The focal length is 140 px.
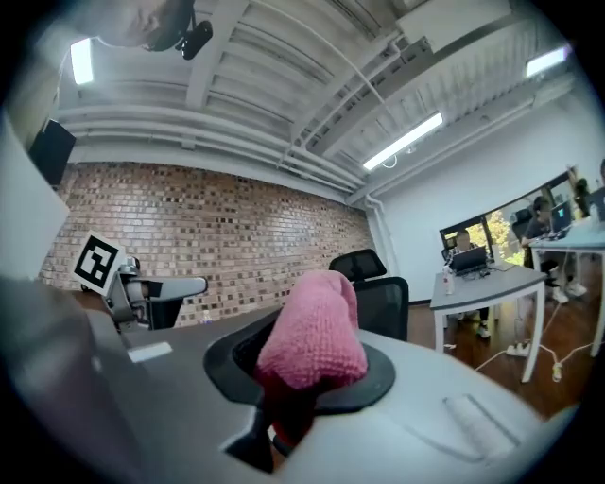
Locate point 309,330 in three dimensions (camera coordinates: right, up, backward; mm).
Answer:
(3, -44, -60)

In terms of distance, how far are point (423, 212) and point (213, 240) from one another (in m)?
3.432

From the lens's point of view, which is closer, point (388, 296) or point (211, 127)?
point (388, 296)

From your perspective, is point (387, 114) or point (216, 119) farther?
point (387, 114)

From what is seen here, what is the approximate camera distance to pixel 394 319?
0.557 m

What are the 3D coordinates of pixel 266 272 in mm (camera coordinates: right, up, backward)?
(-379, -351, -1393)

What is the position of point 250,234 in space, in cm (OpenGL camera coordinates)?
(-55.1, 3.1, -141.3)

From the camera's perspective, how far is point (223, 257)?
1.184 meters

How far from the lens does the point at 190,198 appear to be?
1.122 metres

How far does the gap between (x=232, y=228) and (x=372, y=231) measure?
10.005 feet

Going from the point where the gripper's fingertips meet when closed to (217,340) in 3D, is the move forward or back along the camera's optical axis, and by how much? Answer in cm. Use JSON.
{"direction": "back", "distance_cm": 5.4}

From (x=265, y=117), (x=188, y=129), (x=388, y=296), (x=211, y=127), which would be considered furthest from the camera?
(x=265, y=117)

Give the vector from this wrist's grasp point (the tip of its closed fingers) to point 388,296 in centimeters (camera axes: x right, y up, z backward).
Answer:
(43.4, -24.0, -51.9)

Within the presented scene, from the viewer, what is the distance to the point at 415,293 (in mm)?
2402

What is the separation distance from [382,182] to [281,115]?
6.491 feet

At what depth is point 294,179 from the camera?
6.902ft

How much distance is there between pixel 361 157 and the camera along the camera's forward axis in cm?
240.7

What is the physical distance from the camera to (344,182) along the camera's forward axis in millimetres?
2424

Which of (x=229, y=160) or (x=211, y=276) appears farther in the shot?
(x=229, y=160)

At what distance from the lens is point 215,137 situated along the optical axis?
108.8 cm

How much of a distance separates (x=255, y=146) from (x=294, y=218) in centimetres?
98.1

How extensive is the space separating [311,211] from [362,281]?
1.495 metres

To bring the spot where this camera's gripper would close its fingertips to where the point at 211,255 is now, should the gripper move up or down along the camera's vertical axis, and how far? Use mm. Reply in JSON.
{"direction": "down", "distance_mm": 103}

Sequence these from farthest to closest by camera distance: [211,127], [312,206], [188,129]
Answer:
1. [312,206]
2. [211,127]
3. [188,129]

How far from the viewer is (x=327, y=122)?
5.428ft

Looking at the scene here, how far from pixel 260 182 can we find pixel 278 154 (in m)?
0.414

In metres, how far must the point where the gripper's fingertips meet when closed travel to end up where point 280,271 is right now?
1.443
